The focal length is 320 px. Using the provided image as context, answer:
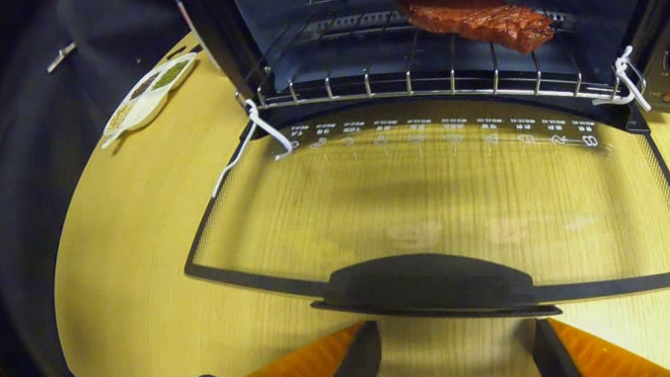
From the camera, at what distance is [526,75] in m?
0.16

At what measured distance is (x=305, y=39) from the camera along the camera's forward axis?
0.865 feet

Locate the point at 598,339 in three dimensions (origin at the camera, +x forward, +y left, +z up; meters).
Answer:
(0.084, -0.099, -0.073)

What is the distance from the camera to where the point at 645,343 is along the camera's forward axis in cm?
8.8

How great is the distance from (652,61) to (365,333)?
0.769ft

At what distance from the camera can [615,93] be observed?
134mm

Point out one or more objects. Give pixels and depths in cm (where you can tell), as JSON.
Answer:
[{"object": "wire rack", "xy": [414, 77]}, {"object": "yellow wooden table", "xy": [129, 295]}, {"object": "black handle", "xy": [429, 285], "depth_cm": 15.4}]

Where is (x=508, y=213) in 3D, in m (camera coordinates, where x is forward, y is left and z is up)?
(0.158, -0.094, -0.016)

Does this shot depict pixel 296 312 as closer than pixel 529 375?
No

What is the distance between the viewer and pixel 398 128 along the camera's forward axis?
0.21 metres

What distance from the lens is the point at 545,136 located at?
17.1 cm

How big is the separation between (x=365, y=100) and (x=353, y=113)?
1.7cm

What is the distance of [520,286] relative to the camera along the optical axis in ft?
0.44

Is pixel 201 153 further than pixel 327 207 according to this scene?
Yes

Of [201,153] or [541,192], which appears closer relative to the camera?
[541,192]

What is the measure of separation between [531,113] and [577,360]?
17.9cm

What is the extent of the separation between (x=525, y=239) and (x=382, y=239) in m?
0.08

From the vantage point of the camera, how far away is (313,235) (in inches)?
7.85
